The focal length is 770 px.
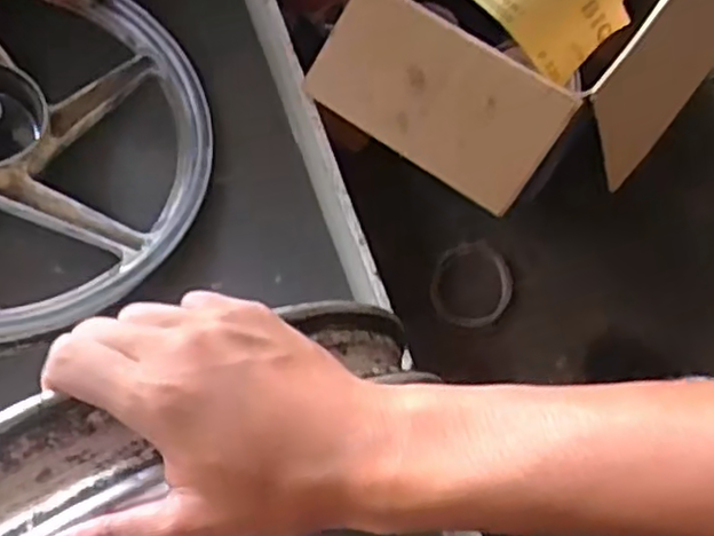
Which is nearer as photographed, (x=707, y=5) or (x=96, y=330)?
(x=96, y=330)

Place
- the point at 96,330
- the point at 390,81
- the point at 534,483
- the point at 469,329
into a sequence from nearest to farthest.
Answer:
the point at 534,483
the point at 96,330
the point at 390,81
the point at 469,329

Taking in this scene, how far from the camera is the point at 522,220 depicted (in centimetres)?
78.6

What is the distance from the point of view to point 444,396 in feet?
0.91

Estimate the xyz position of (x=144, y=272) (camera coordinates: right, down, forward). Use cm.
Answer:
(-19.6, 0.4, 69.9)

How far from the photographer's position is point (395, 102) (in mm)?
714

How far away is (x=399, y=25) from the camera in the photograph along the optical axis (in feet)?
2.32

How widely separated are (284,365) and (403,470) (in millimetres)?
59

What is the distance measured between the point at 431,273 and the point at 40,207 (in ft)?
1.29

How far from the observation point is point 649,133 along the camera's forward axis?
772mm

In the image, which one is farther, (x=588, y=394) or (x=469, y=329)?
(x=469, y=329)

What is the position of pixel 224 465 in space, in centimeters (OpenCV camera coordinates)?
(-4.6, 6.9, 26.3)

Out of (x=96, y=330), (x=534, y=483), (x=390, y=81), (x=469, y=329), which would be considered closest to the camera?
(x=534, y=483)

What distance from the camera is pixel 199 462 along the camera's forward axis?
0.855 ft

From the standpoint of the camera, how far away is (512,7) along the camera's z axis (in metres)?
0.74

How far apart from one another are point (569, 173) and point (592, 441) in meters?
0.55

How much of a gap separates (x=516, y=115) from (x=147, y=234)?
35.5cm

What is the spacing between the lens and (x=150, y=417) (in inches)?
10.30

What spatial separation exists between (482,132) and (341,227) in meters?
0.15

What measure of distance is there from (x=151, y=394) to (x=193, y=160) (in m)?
0.55

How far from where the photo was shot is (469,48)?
687 mm

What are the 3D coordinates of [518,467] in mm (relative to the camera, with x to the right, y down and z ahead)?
(52, 64, 250)
